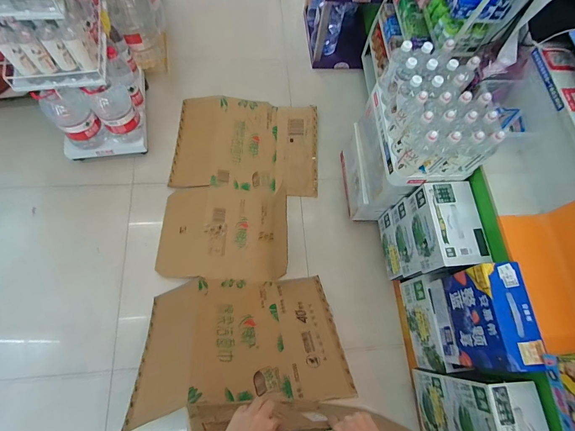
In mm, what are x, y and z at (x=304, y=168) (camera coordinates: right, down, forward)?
(82, -234, 1579)

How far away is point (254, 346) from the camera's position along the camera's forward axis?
1.08 metres

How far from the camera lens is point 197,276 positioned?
1294 millimetres

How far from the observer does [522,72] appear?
38.03 inches

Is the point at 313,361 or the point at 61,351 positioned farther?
the point at 61,351

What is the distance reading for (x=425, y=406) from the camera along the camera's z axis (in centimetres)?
113.2

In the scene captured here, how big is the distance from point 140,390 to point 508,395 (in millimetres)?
1024

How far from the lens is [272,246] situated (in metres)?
1.42

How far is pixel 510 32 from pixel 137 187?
1543mm

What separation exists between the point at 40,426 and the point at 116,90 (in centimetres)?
146.5

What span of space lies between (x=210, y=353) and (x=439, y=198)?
2.909 ft

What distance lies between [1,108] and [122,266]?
1.01 m

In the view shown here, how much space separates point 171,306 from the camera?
1.20m

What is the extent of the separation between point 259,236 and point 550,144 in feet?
3.45

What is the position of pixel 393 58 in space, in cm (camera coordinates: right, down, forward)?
(33.6, -49.9, 101.1)

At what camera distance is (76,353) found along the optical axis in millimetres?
1535

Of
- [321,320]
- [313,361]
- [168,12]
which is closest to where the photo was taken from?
[313,361]

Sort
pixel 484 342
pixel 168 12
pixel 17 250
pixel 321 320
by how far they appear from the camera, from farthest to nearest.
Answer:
pixel 168 12 > pixel 17 250 > pixel 321 320 > pixel 484 342

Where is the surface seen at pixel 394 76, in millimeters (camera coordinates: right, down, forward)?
(339, -443, 1014)

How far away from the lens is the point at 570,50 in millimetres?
875

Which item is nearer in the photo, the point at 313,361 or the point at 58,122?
the point at 313,361

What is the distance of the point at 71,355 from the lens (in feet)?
4.98
